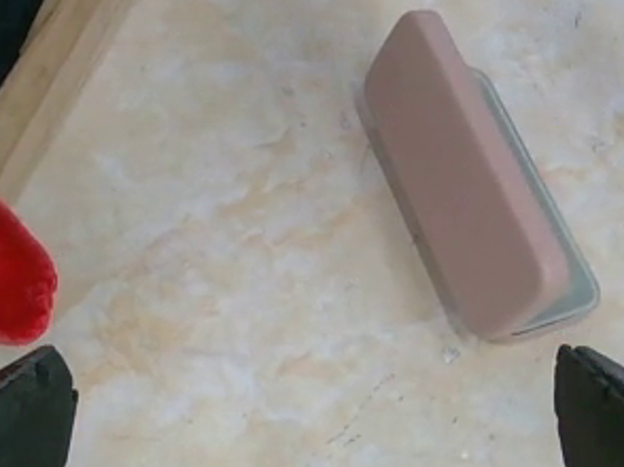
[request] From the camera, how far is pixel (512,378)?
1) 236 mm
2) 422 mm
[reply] 2
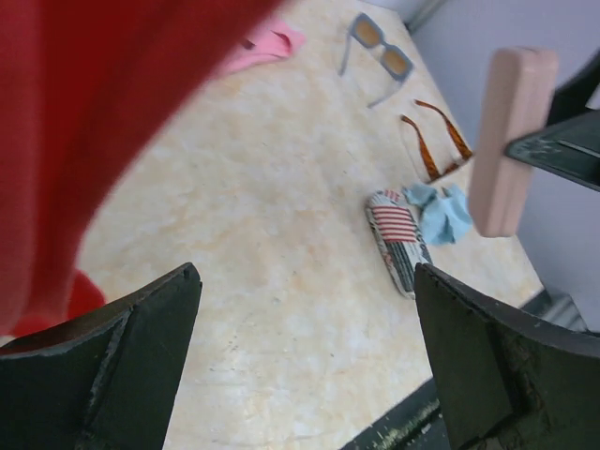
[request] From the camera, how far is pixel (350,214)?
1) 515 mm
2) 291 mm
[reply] 1
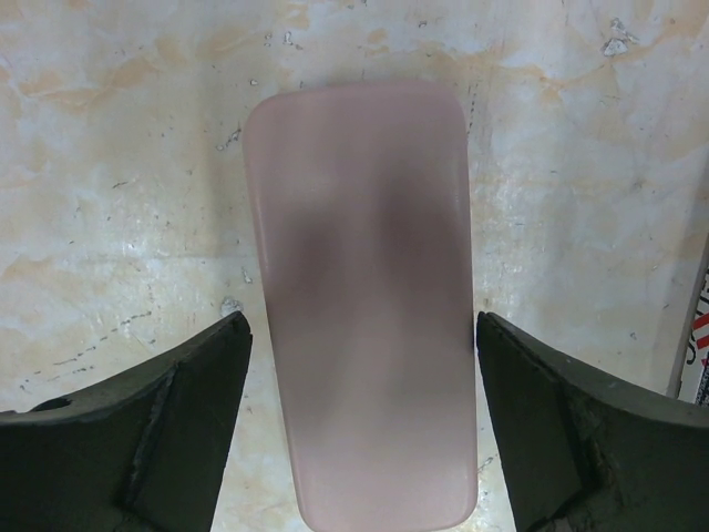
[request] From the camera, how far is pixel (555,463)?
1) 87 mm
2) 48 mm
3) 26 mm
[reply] 1
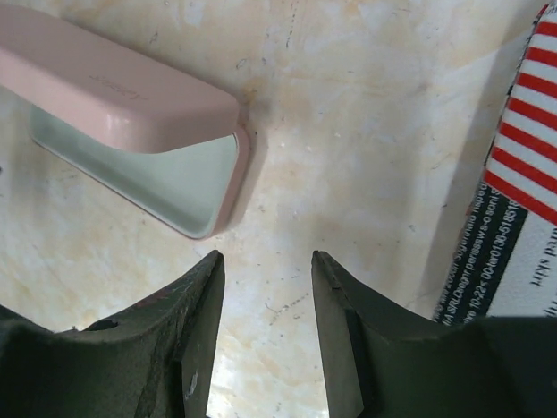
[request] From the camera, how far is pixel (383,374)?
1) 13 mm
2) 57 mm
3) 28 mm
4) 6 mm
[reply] 2
